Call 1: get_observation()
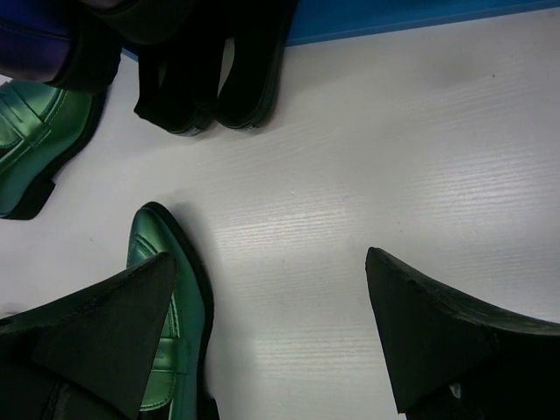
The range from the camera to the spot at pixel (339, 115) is 333 millimeters.
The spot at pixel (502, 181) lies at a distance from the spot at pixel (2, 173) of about 531 millimeters.
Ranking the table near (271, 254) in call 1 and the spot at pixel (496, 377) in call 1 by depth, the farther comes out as the table near (271, 254) in call 1.
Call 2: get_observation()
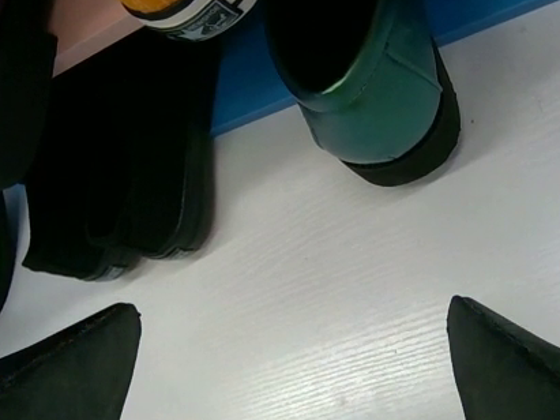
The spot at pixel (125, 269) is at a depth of 421 millimeters.
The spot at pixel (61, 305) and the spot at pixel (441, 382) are 338 millimeters apart.
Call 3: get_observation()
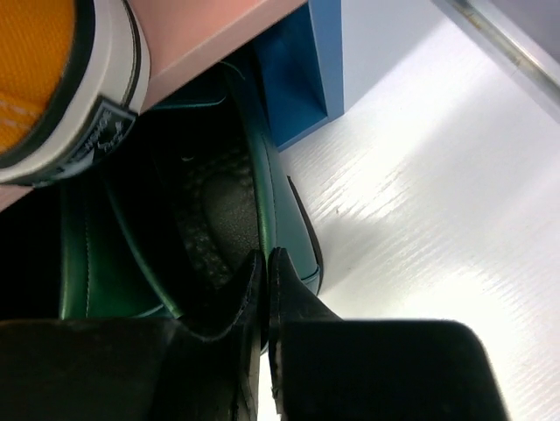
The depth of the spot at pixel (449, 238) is 217 millimeters.
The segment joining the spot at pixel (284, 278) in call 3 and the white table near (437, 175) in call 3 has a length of 157 millimeters.
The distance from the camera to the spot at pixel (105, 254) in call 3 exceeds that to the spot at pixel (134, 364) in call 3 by 132 millimeters.
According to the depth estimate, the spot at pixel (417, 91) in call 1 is 308 millimeters from the camera.
